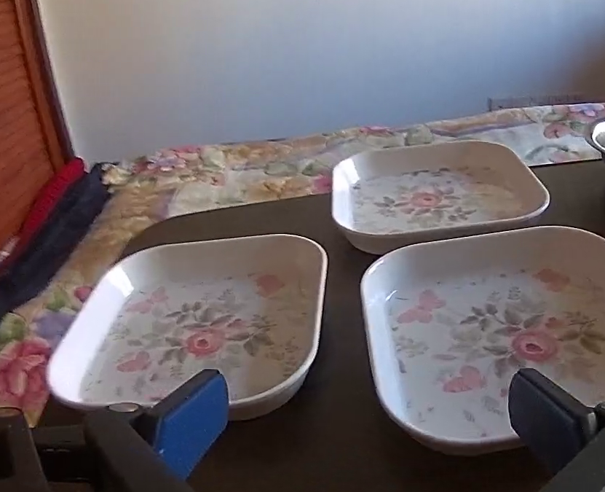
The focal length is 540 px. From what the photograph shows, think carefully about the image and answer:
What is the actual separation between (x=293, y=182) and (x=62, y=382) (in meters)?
0.900

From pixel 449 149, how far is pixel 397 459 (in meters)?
0.290

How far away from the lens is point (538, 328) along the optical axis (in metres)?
0.245

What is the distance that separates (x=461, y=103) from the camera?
193.4cm

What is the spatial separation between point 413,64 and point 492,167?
1604mm

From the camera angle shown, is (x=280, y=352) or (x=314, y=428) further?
(x=280, y=352)

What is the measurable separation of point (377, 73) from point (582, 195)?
1.658 metres

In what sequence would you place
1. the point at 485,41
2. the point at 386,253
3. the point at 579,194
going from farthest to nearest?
the point at 485,41, the point at 579,194, the point at 386,253

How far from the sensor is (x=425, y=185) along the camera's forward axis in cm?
40.7

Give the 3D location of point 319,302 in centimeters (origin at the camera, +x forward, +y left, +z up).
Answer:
(27.4, -0.8, -2.9)

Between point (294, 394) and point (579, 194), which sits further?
point (579, 194)

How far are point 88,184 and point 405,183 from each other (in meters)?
0.877

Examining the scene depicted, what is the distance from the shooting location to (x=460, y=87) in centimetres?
190.4

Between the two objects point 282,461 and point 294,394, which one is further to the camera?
point 294,394

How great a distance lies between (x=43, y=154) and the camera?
1.056 m

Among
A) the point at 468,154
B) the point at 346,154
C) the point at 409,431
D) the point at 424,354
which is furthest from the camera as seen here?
the point at 346,154

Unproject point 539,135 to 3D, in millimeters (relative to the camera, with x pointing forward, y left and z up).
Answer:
(1120, -526, 250)

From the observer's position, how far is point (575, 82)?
1853 mm

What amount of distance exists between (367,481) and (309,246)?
15.6 centimetres

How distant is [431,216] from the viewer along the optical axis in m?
0.362

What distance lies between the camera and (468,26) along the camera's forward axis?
1795mm

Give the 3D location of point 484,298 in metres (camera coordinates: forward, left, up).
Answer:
(0.272, -0.095, -0.027)

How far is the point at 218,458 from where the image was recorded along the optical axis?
0.700 feet
